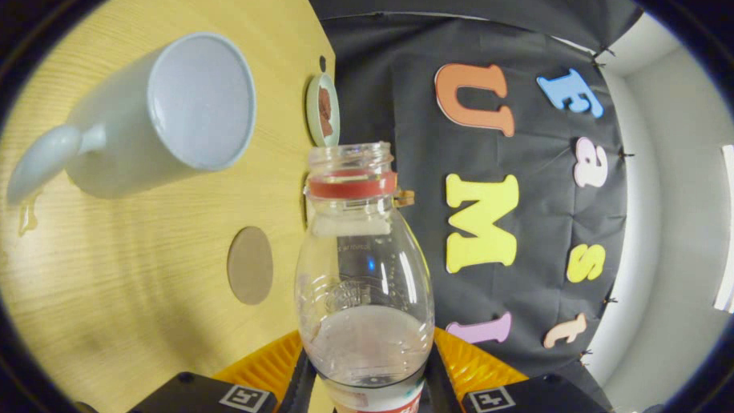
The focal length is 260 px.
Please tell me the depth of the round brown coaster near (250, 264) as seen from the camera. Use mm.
Along the camera's viewing axis, the round brown coaster near (250, 264) is 339 millimeters out.
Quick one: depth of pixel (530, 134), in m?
Looking through the camera, pixel (530, 134) is about 0.830 meters away.
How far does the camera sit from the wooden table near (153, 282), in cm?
The distance from the camera to the wooden table near (153, 282) is 17.6 centimeters.
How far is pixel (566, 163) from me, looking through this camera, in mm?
In this image, the depth of pixel (566, 163) is roughly 838 millimeters.
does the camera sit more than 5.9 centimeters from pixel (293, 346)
yes
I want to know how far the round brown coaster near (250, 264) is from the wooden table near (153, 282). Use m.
The segment joining the round brown coaster near (250, 264) and the wooden table near (153, 282) has a length of 0.167 meters.
